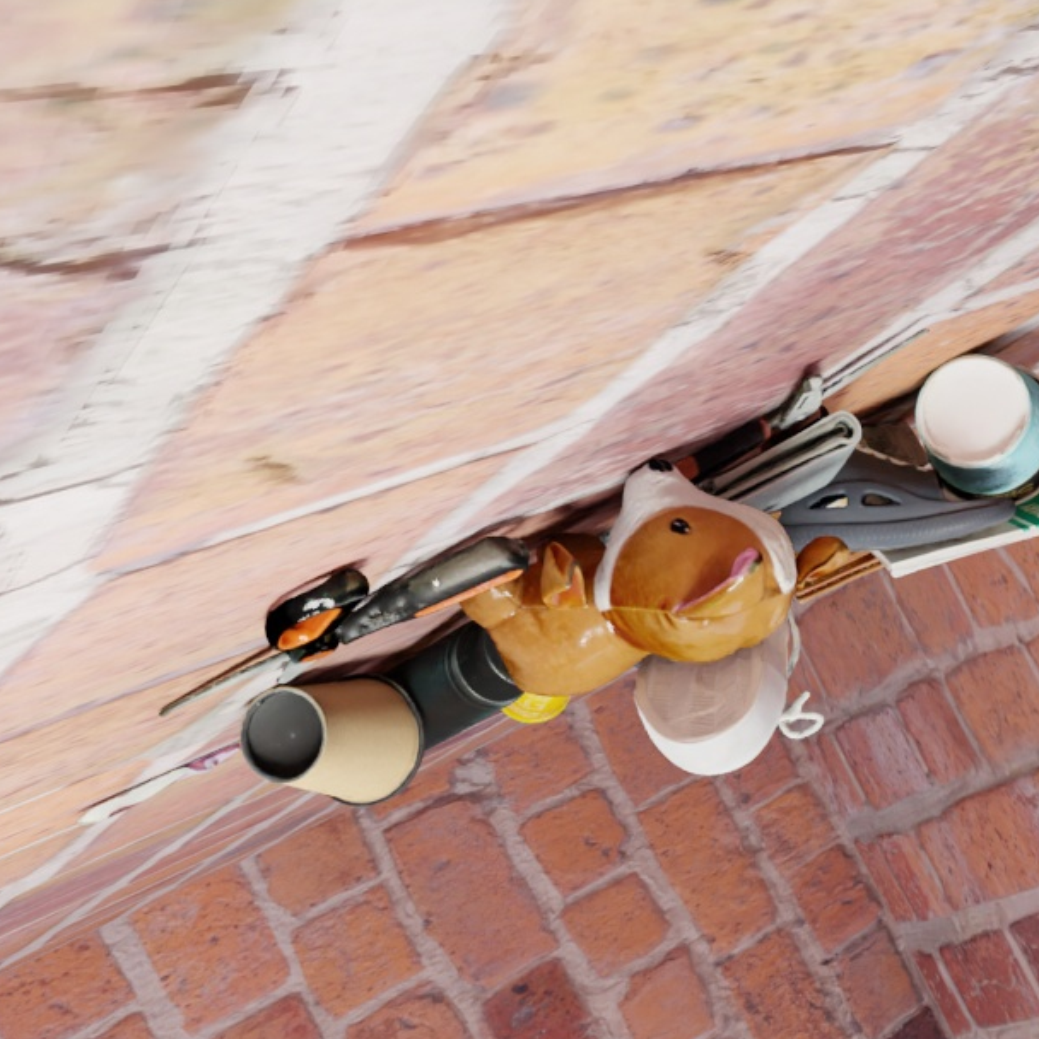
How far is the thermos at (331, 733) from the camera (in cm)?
104.8
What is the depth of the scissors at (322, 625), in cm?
82.2
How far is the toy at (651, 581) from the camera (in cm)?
88.1
